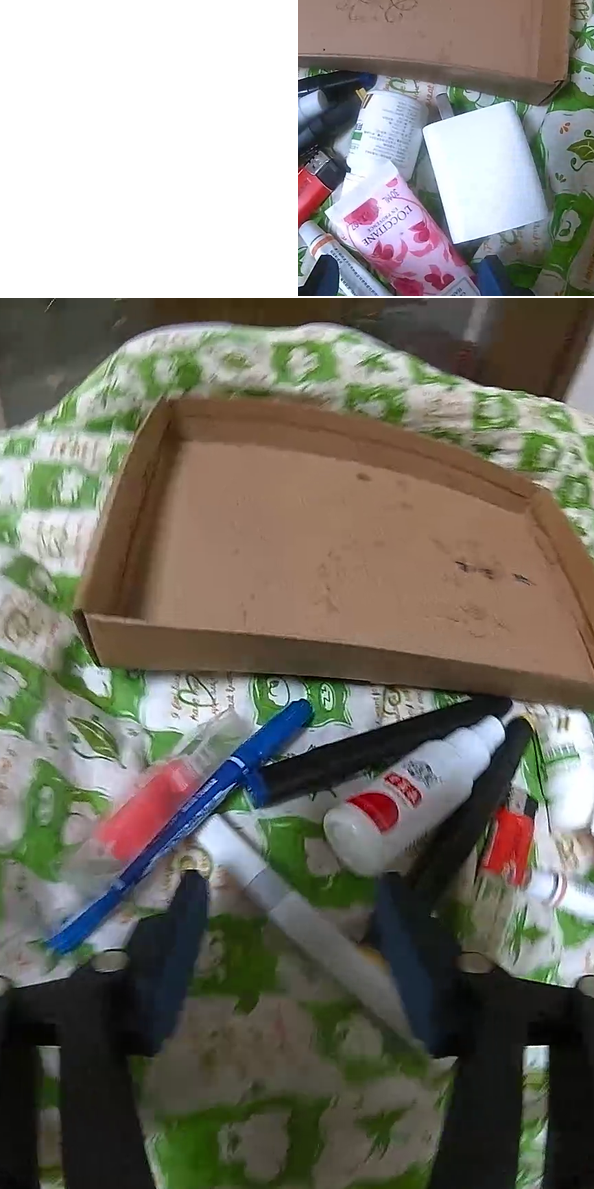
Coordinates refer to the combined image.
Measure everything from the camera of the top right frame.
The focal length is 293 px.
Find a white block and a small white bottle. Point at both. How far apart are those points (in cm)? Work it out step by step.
White block: pixel (485, 168), depth ≈ 12.6 cm
Small white bottle: pixel (385, 135), depth ≈ 13.0 cm
Gap across the image ≈ 4.7 cm
Depth gap = 13.0 - 12.6 = 0.4 cm
Total distance = √(gap across the image² + depth gap²) = √(4.7² + 0.4²) = 4.7 cm
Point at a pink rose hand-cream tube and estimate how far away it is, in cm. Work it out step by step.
Pixel: (409, 244)
Edges: (386, 281), (446, 236)
Size in pixels = √((446 - 386)² + (281 - 236)²) = 75 px
True size ≈ 3.4 cm
Distance = focal length · true size / size in pixels = 293 · 3.4 / 75 = 13.3 cm
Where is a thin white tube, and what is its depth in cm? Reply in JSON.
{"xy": [371, 292], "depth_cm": 13.7}
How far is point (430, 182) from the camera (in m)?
0.15
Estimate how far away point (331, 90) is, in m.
0.16
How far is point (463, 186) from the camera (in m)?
0.13
